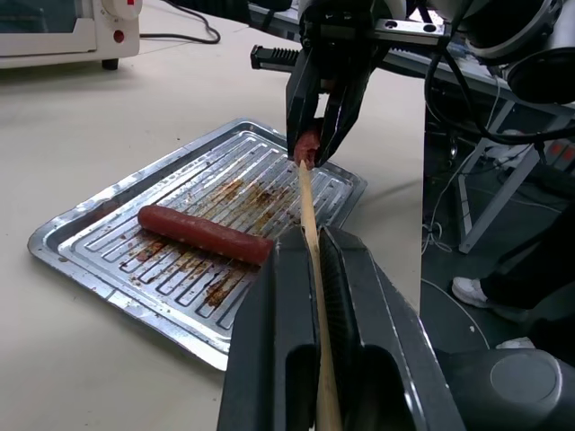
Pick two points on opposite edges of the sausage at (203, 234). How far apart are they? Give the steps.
Actual size ≈ 1.6 cm
Opposite edges: (200, 247), (208, 221)
Size in the image = √((208 − 200)² + (247 − 221)²) = 27 px
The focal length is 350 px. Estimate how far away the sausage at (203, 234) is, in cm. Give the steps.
Distance = focal length × actual size ÷ size in the image = 350 × 1.6 ÷ 27 = 20.7 cm
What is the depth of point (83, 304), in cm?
16.1
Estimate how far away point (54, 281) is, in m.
0.17
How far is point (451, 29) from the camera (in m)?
0.19
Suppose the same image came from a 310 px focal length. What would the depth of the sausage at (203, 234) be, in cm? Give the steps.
Distance = focal length × actual size ÷ size in the image = 310 × 1.6 ÷ 27 = 18.4 cm
